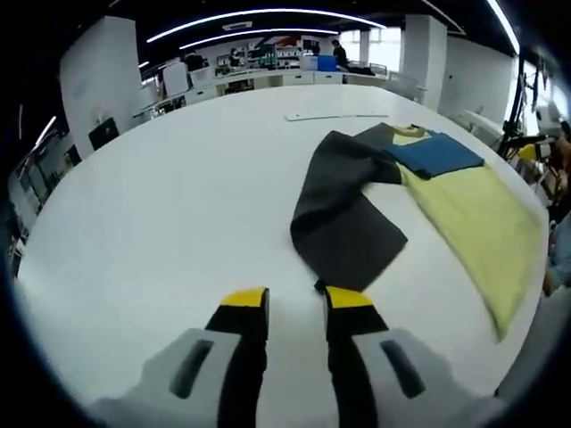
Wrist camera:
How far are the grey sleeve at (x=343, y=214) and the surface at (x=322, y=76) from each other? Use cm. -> Around 233.9 cm
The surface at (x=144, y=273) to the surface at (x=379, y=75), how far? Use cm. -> Around 334.7 cm
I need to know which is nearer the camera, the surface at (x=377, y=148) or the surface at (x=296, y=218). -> The surface at (x=296, y=218)
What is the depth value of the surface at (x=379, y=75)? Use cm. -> Around 217.8 cm
